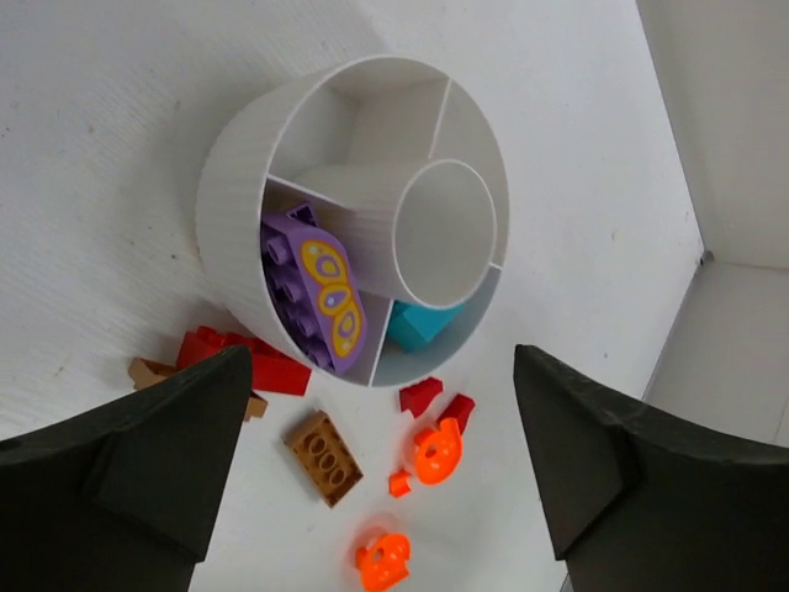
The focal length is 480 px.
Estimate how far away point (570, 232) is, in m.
0.487
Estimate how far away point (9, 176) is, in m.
0.195
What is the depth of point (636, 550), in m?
0.074
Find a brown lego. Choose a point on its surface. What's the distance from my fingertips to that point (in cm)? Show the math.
Where the fingertips would meet: at (378, 355), depth ≈ 14.9 cm
Brown lego: at (316, 443), depth ≈ 31.4 cm
Forward = object depth - fingertip depth = 31.4 - 14.9 = 16.5 cm
Right of the fingertips ≈ -4.7 cm
Down from the fingertips ≈ 7.5 cm
Distance = sqrt(forward^2 + right^2 + down^2) = sqrt(16.5^2 + (-4.7)^2 + 7.5^2) = 18.7 cm
